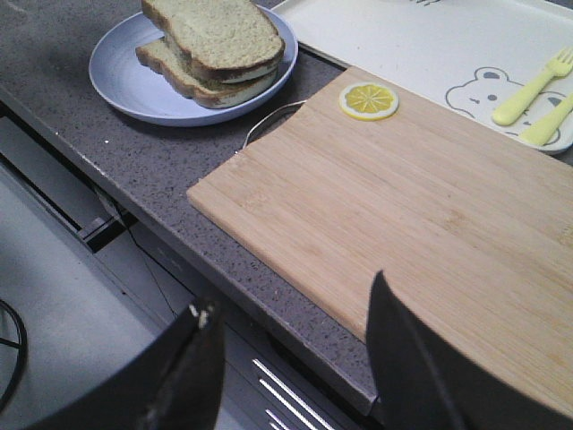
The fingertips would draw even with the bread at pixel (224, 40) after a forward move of 38 cm.
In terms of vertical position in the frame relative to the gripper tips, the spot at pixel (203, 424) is further down.
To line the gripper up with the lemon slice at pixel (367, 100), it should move 8 cm right and 1 cm up.
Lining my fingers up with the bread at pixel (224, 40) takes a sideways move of 7 cm left.
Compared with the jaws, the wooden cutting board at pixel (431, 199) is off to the right.
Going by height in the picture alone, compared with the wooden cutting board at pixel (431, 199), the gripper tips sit lower.
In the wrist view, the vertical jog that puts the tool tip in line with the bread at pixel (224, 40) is 7 cm up.
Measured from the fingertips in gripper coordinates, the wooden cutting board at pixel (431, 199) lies 12 cm right, 5 cm down and 24 cm forward.
